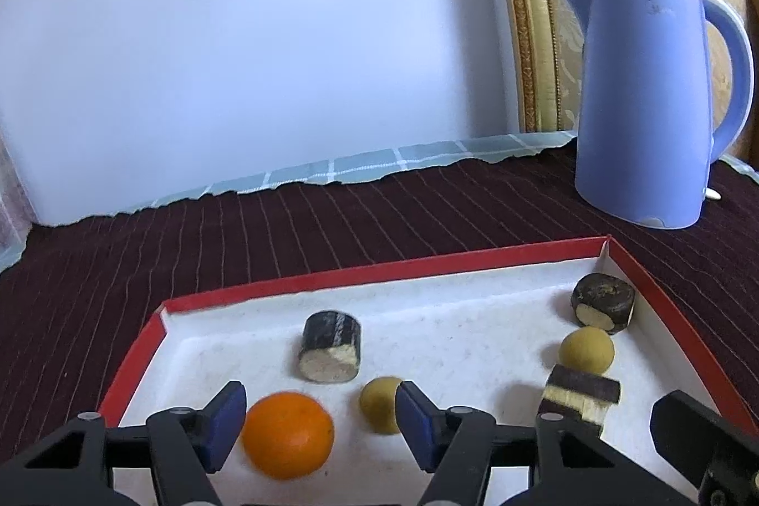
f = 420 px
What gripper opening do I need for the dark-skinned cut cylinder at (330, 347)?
To grasp the dark-skinned cut cylinder at (330, 347), the gripper must open about 3.2cm.
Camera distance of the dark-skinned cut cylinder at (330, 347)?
The camera sees the dark-skinned cut cylinder at (330, 347) at a depth of 21.3cm.
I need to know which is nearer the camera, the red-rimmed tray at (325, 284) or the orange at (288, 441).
Between the red-rimmed tray at (325, 284) and the orange at (288, 441), the one that comes first in depth is the orange.
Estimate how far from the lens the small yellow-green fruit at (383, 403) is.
The distance from the camera to the small yellow-green fruit at (383, 403) is 18.9cm.
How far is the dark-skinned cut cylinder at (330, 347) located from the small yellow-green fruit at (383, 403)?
Straight-line distance, the dark-skinned cut cylinder at (330, 347) to the small yellow-green fruit at (383, 403): 4.2cm.
